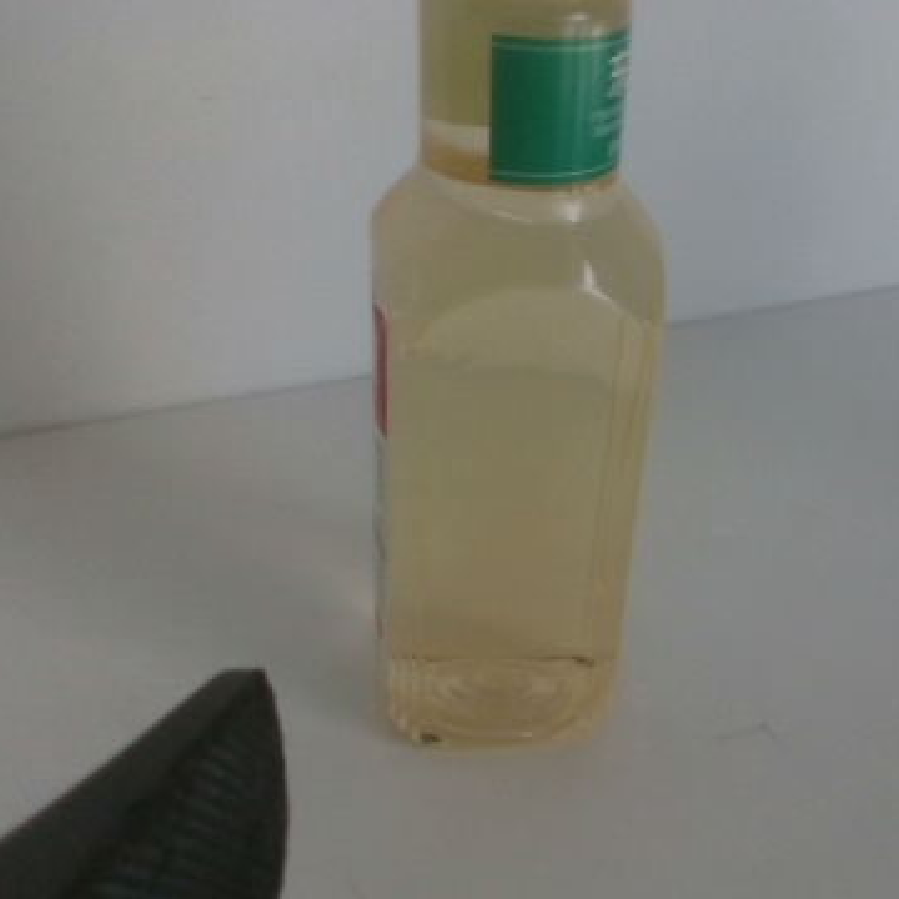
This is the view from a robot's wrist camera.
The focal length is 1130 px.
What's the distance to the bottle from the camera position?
23.1 cm
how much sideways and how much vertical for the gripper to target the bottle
left by 1.9 cm; up by 2.3 cm
